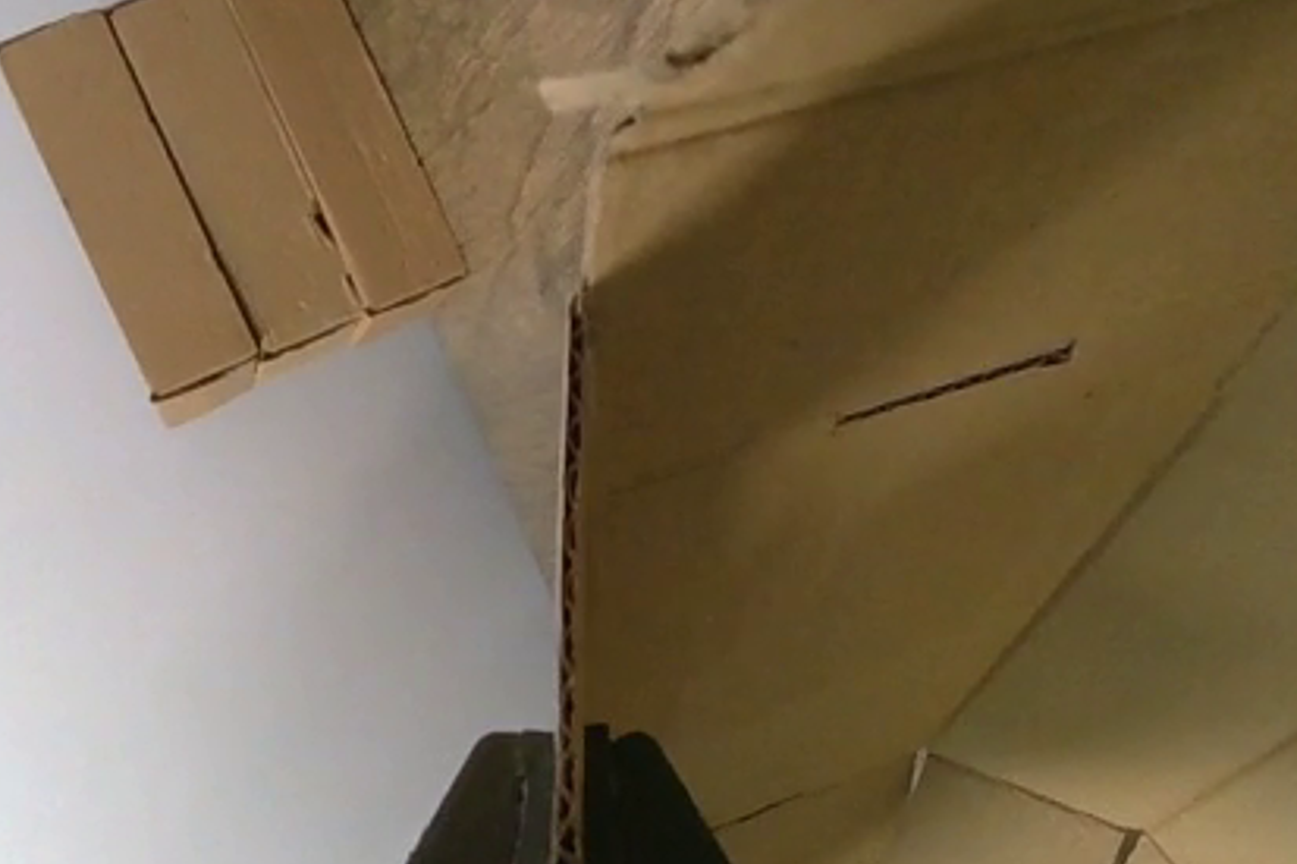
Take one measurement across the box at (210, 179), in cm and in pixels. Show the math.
True size ~ 15.4 cm
Opposite edges: (82, 238), (388, 99)
Apparent size = sqrt((388 - 82)**2 + (238 - 99)**2) = 336 px
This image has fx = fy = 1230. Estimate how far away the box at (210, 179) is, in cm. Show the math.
Depth = focal length * true size / apparent size = 1230 * 15.4 / 336 = 56.4 cm
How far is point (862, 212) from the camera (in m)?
0.11
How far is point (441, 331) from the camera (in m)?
0.68
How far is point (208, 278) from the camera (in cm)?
56.1
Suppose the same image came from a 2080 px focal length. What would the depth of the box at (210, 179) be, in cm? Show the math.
Depth = focal length * true size / apparent size = 2080 * 15.4 / 336 = 95.3 cm
